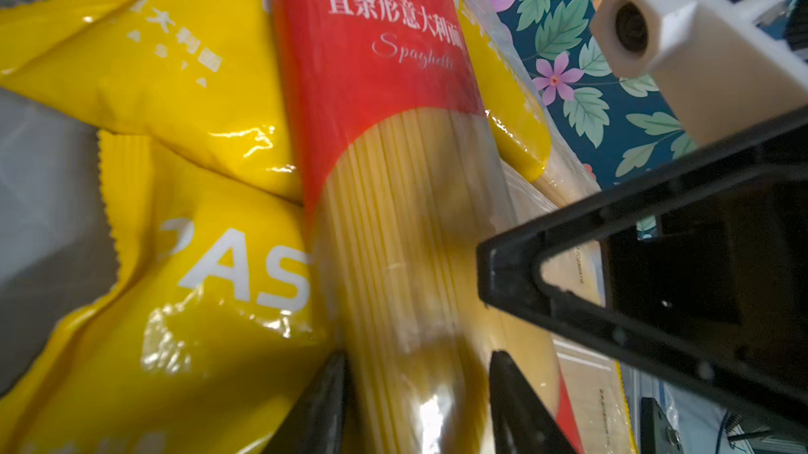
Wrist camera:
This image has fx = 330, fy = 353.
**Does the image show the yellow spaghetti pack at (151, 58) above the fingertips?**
Yes.

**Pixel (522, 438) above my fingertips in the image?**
No.

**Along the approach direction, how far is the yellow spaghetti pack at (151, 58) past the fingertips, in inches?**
About 1.1 inches, forward only.

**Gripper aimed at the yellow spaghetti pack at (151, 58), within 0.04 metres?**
No.

